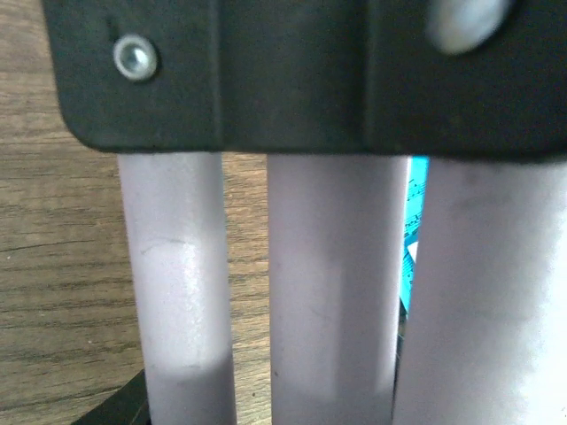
Prompt: Along the viewing direction, how far away is the spot at 163,357 in millimetres? A rough figure will do.
Response: 60 mm

Prompt: i need the depth for the spot at 165,247
Give it in millimetres. A rough figure will do.
Response: 56 mm

Prompt: Tell me how far into the scene the spot at 50,251 sits, measured from the camera. Give it in millimetres. A rough figure will do.
Response: 152 mm

Prompt: From the camera, how far is the spot at 79,203 in millimetres? A rough figure will do.
Response: 161 mm

Prompt: Looking at this photo, is the spot at 102,305 or the spot at 149,171 farther from where the picture was taken?
Response: the spot at 102,305

Prompt: How far is the spot at 50,251 to the spot at 79,203 in millimetres? A rough figure will do.
Response: 25 mm

Prompt: Report the depth value at the spot at 337,339. Give it in millimetres. A rough figure will do.
Response: 55 mm

